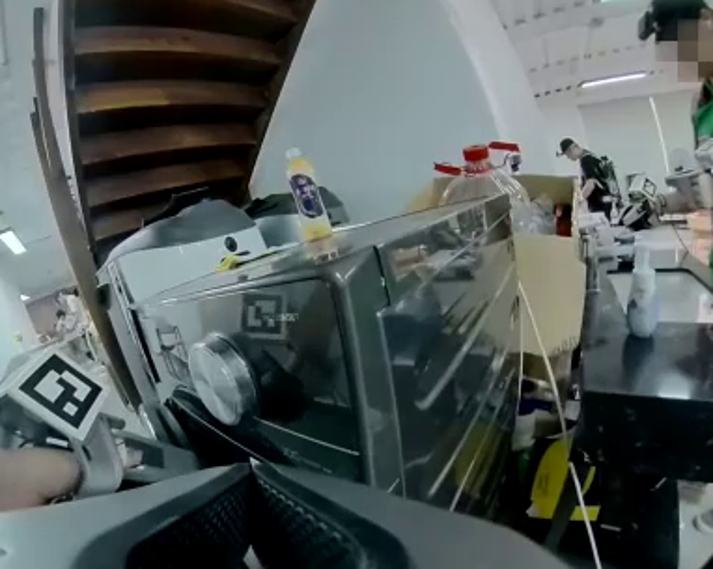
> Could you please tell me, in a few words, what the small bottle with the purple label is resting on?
The oven-like appliance with a dial
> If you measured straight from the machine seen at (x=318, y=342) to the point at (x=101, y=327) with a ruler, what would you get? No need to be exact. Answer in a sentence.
The distance separating the machine seen at (x=318, y=342) and the point at (x=101, y=327) is roughly 185 cm.
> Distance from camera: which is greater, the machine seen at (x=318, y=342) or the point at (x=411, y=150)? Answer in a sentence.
Comparing the machine seen at (x=318, y=342) with the point at (x=411, y=150), the object at greater depth is the point at (x=411, y=150).
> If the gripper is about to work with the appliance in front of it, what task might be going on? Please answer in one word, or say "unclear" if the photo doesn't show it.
Unclear
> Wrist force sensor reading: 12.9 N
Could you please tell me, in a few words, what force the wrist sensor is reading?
12.9 N
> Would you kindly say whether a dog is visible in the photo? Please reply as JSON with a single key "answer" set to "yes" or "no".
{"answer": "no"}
